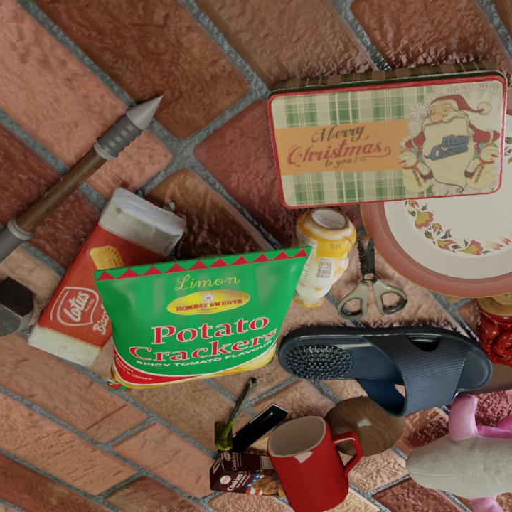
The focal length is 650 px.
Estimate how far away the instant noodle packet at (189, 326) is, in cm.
68.0
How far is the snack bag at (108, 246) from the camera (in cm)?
67.9
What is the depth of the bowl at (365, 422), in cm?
89.1
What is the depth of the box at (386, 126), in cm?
58.5
